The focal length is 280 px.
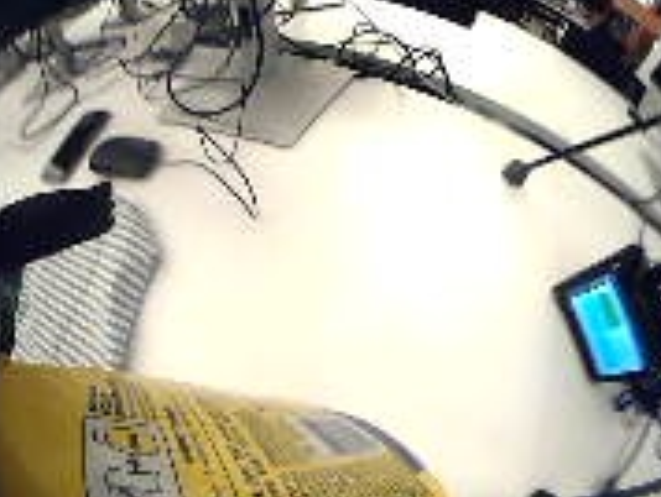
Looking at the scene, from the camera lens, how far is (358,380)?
230 millimetres

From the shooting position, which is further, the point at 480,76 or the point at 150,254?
the point at 480,76

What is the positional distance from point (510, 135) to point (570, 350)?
33.4 centimetres

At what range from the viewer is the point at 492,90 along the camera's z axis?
429 mm

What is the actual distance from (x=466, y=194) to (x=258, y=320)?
282 mm

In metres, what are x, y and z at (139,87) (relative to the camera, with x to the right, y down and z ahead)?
(-0.307, -0.270, 0.363)

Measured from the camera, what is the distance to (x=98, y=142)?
0.313 m

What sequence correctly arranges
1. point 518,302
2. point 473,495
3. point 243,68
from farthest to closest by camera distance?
point 243,68 → point 518,302 → point 473,495

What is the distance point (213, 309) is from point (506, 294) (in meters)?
0.309

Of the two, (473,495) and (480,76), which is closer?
(473,495)

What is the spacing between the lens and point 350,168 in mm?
324

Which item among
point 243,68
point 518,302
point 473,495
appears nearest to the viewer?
point 473,495

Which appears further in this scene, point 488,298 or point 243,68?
point 243,68

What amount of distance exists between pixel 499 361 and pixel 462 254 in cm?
12.3

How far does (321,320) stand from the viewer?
9.86 inches

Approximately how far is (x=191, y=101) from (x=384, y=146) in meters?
0.275

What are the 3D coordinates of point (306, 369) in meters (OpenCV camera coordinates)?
(-0.021, 0.106, 0.231)

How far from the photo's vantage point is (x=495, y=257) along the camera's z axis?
0.969 feet

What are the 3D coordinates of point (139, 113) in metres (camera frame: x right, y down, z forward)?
(-0.278, -0.206, 0.340)

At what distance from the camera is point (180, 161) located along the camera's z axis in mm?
309

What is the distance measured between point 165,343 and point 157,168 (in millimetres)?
208

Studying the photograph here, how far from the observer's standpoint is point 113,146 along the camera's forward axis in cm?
29.3

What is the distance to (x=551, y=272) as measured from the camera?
0.296 meters
